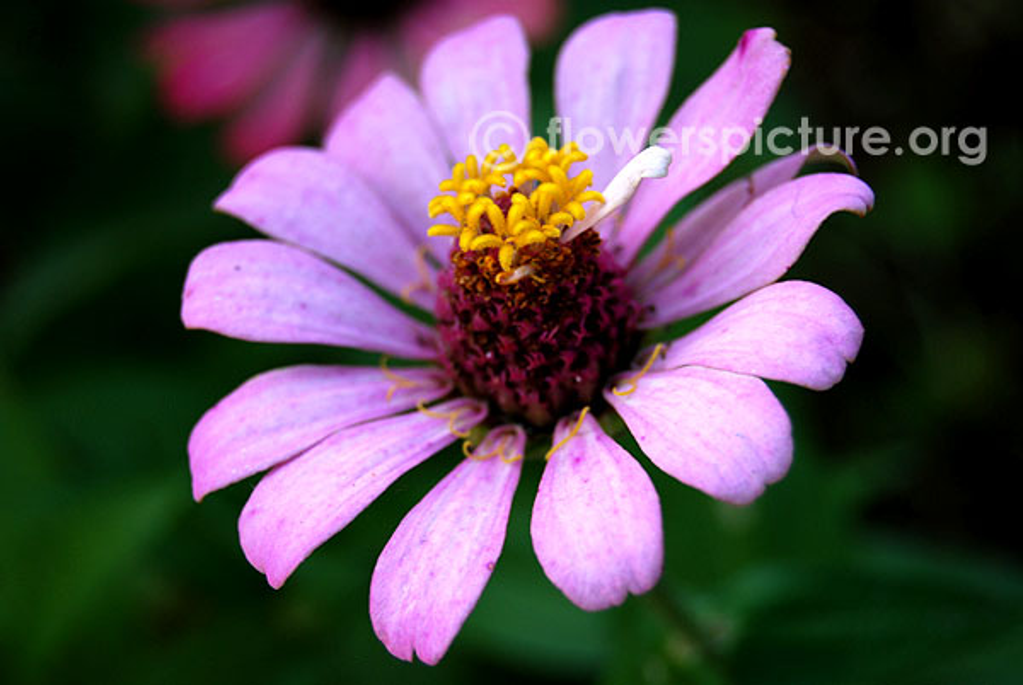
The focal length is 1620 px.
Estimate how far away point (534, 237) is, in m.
0.13
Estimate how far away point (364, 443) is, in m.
0.13
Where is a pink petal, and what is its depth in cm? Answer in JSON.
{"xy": [297, 414], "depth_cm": 13.0}
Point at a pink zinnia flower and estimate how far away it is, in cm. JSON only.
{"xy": [515, 322], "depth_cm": 13.3}
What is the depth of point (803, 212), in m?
0.12
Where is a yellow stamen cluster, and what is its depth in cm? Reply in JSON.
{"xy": [527, 200], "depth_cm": 12.9}
